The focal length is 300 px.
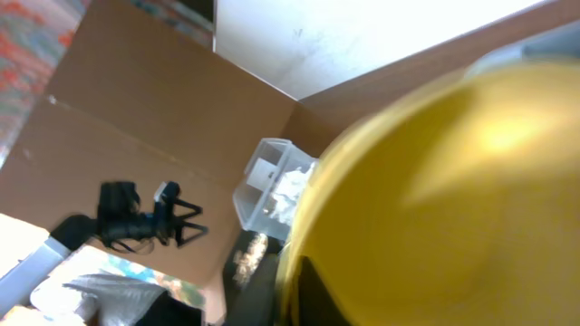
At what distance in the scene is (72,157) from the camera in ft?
3.21

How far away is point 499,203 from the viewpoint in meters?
0.13

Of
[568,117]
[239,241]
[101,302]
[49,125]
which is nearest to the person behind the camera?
[568,117]

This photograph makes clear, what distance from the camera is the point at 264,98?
1.14m

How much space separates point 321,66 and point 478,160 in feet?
2.17

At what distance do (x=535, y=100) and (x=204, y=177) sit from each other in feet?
3.54

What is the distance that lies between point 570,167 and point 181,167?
1.09 metres

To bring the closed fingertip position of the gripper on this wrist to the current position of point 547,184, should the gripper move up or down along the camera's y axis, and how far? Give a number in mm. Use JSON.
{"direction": "up", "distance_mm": 25}

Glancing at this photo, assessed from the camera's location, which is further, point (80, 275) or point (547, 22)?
point (80, 275)

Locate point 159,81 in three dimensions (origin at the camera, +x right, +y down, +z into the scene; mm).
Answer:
(-447, -285, 1026)

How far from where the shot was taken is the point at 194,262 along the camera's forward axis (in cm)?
112.4

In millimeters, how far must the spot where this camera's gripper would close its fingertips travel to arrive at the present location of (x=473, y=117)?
96

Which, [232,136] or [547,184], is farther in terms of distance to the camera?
[232,136]

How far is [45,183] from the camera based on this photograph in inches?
38.06

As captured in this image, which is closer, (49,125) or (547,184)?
(547,184)

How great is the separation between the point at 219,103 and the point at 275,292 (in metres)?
1.08

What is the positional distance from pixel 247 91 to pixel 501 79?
3.486 ft

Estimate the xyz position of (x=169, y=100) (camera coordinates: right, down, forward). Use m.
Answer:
(-0.422, -0.219, 1.044)

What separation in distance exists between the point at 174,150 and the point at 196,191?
17.1 cm

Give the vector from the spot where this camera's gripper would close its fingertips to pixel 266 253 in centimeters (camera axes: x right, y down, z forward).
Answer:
(-4.7, 17.2, 57.5)

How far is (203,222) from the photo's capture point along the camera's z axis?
112.2 cm

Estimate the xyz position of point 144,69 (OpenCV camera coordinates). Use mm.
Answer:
(-492, -321, 1007)

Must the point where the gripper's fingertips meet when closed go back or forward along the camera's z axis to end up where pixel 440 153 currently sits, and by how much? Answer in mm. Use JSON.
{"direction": "forward", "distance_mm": 29}

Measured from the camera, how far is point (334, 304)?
0.06 meters

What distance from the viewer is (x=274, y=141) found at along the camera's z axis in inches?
28.05

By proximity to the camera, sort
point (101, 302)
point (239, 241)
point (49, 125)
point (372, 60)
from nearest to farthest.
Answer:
point (372, 60) → point (239, 241) → point (49, 125) → point (101, 302)

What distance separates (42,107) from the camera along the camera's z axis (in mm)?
940
